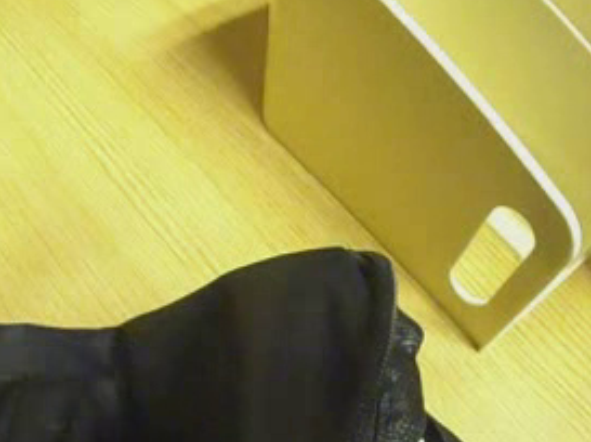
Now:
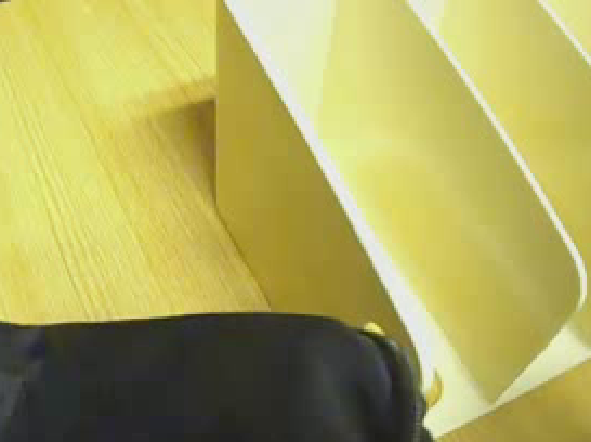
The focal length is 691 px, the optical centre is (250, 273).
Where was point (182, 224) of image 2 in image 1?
[240, 148]
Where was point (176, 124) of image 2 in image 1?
[198, 53]
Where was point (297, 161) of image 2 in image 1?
[421, 71]
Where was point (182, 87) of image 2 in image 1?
[189, 16]
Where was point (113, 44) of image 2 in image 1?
out of view
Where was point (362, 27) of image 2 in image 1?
out of view
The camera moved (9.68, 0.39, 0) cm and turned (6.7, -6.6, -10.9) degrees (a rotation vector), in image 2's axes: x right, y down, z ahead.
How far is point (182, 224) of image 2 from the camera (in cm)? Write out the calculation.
Match in image 1: (240, 148)
Lens distortion: too large to triangulate
Depth ≈ 41.7 cm
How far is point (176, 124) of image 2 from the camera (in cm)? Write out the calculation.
Match in image 1: (198, 53)
Lens distortion: too large to triangulate
Depth ≈ 46.3 cm
